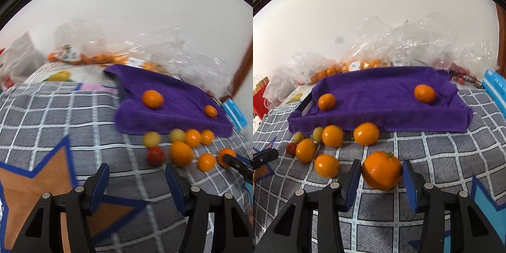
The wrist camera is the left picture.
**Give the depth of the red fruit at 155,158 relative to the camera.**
144 mm

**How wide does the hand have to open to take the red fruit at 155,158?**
24 mm

